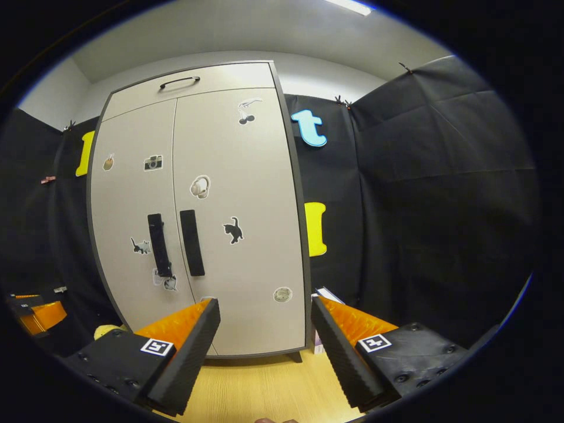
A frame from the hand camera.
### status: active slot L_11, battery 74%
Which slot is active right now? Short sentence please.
The active slot is L_11.

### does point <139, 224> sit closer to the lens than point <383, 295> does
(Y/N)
Y

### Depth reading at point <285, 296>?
approx. 37.7 cm

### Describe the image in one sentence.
A wide-angle view shows a gripper with orange and black fingers in front of a pale two-door cabinet with stickers and dark handles, surrounded by black fabric.

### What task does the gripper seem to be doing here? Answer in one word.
Opening

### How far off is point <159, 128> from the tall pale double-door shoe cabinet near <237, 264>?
approx. 38.8 cm

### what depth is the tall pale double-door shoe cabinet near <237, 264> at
approx. 35.7 cm

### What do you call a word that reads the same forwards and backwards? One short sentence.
It's called a palindrome.

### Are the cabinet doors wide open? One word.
No

